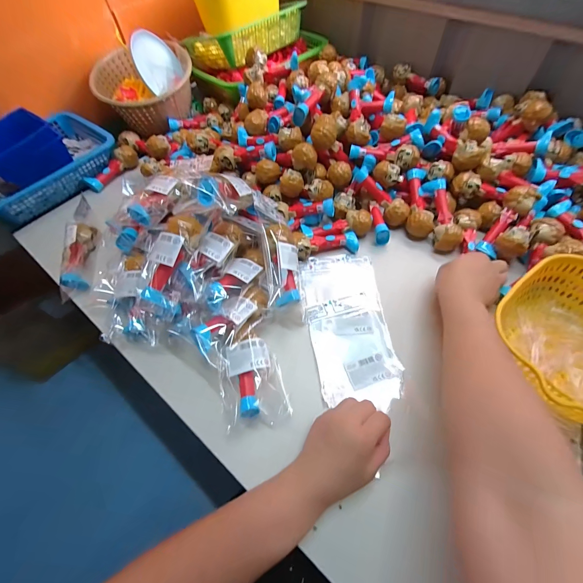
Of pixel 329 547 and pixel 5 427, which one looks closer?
pixel 329 547

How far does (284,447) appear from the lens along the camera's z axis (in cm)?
35.3

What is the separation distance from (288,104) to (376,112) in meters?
0.190

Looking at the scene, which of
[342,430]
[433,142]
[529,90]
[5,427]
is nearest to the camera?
[342,430]

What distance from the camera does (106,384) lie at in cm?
140.0

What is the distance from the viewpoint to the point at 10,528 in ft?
3.874

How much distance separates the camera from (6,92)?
69.9 cm

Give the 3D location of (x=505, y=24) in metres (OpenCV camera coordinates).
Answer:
(0.430, -0.536, 0.569)

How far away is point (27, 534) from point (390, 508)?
1731mm

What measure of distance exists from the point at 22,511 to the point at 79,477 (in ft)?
0.682

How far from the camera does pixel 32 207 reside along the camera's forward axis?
0.560 metres

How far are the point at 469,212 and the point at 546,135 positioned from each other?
0.578 feet

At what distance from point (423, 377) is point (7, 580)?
1844mm

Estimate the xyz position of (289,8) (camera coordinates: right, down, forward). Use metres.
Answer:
(-0.005, -0.688, 0.688)

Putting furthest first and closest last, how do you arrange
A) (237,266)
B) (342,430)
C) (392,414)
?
1. (237,266)
2. (392,414)
3. (342,430)

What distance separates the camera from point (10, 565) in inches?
45.44

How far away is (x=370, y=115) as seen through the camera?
57.3cm

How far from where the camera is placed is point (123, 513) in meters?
1.455

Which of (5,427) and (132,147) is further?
(5,427)

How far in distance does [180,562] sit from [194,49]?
95.7 centimetres

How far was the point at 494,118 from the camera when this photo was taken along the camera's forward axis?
0.588 meters

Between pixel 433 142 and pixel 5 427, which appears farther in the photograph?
pixel 5 427

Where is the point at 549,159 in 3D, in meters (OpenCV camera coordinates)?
(0.458, -0.235, 0.503)
